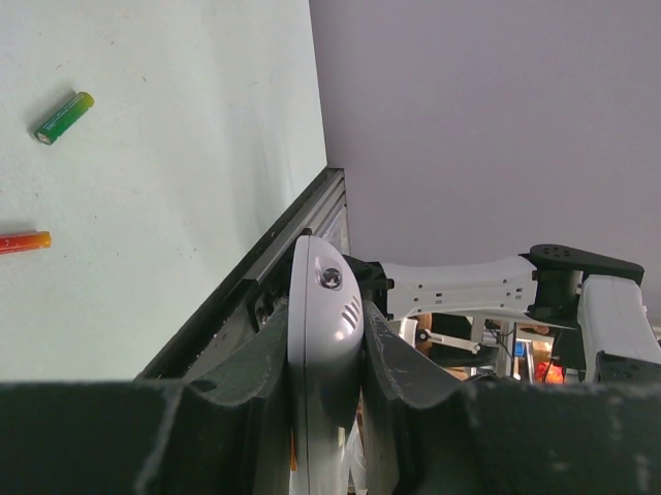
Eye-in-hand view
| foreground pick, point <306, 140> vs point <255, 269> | Point <255, 269> |
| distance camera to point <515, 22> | 23.3 inches |
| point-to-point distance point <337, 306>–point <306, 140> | 21.8 inches |
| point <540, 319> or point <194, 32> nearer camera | Point <194, 32> |
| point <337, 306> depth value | 4.1 inches |
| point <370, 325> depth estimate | 4.6 inches |
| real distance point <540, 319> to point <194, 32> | 20.3 inches |
